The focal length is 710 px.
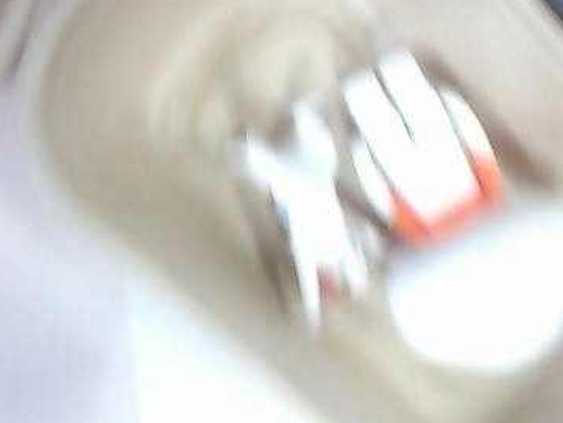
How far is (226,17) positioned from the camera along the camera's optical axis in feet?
0.660

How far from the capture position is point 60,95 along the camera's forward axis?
16.1 centimetres

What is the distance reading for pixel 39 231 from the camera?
8.31 inches

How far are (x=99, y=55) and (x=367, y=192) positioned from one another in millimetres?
78

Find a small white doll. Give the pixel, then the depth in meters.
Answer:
(303, 216), 0.195 meters

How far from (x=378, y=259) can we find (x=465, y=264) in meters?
0.027

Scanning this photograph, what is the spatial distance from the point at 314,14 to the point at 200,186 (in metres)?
0.059

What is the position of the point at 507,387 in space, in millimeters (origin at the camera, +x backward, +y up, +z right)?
(-210, -54, 69)

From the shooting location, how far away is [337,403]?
0.612 ft

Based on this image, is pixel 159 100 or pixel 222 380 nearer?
pixel 159 100

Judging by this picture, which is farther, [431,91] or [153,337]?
[153,337]

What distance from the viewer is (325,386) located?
7.41 inches

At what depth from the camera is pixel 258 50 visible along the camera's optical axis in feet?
0.677

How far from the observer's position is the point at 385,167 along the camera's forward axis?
0.634ft

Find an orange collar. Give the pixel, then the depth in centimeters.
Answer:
(440,220), 19.2 centimeters

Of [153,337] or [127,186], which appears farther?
[153,337]

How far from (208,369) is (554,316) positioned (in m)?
0.104

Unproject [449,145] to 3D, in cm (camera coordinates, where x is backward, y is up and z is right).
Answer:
(-19.3, 1.8, 4.6)

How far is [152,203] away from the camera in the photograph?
0.623 ft
